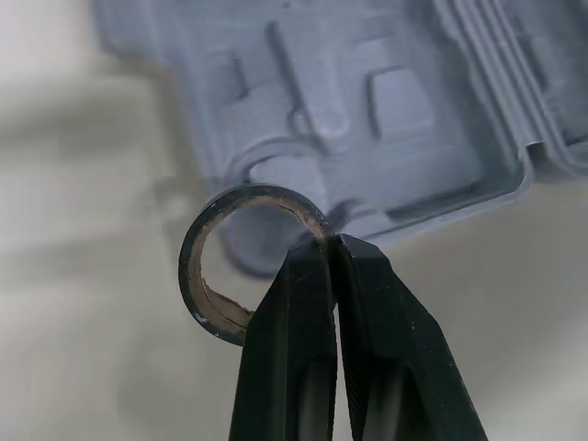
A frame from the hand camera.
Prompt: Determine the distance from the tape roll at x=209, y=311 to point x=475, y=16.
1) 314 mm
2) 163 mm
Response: 2) 163 mm

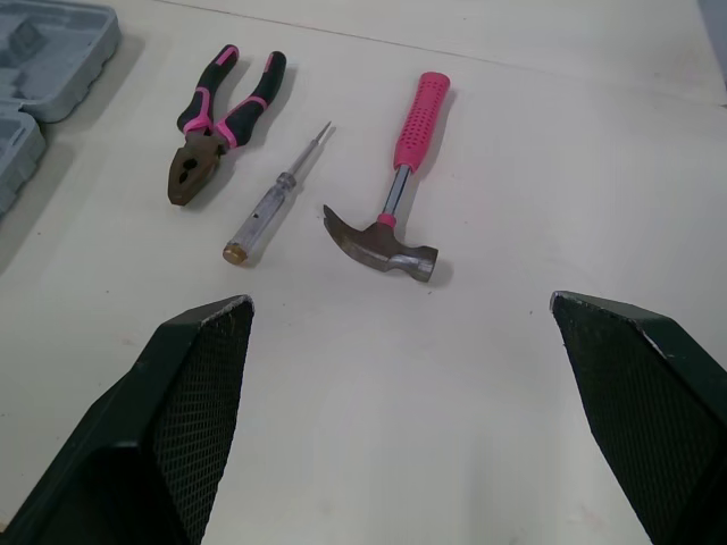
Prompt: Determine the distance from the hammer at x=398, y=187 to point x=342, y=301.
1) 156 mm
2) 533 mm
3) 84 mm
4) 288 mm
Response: 3) 84 mm

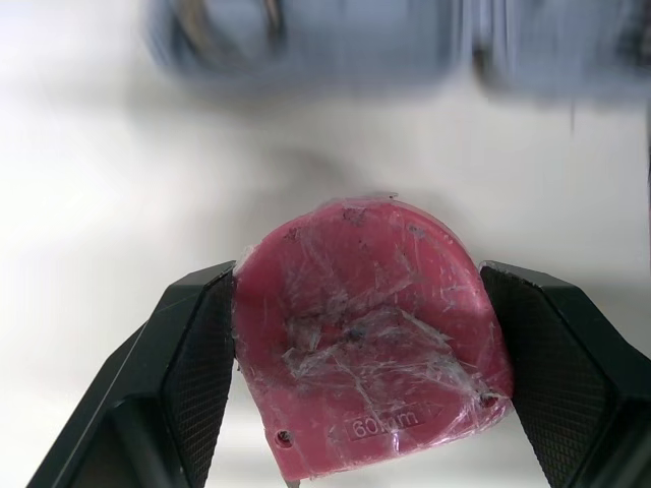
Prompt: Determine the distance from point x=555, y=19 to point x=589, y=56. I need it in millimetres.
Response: 20 mm.

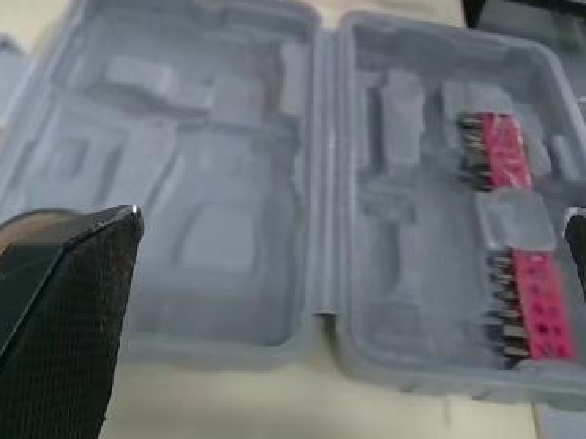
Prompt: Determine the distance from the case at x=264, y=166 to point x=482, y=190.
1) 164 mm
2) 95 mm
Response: 2) 95 mm

